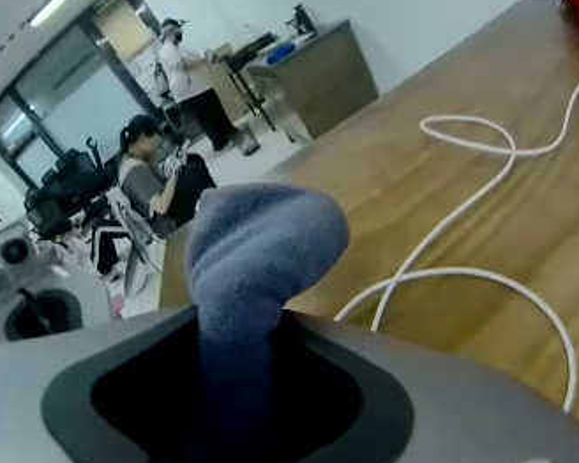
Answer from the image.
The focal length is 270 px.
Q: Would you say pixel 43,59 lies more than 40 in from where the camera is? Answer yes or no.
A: Yes.
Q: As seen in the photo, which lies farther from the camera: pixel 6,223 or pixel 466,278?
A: Pixel 466,278.
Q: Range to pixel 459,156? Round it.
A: 10 in.
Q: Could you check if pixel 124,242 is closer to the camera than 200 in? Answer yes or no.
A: Yes.
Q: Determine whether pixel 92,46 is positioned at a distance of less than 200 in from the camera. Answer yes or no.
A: Yes.
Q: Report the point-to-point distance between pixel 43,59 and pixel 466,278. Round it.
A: 197 in.
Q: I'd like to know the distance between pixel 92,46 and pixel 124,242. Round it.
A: 118 in.
